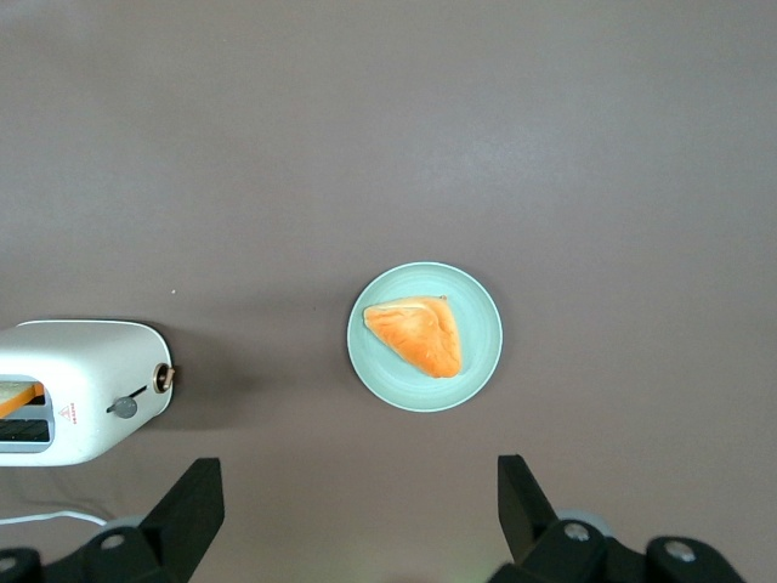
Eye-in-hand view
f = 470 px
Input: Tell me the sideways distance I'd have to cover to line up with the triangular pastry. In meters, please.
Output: right 0.035
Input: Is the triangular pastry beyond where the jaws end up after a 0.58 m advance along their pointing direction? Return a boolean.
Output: false
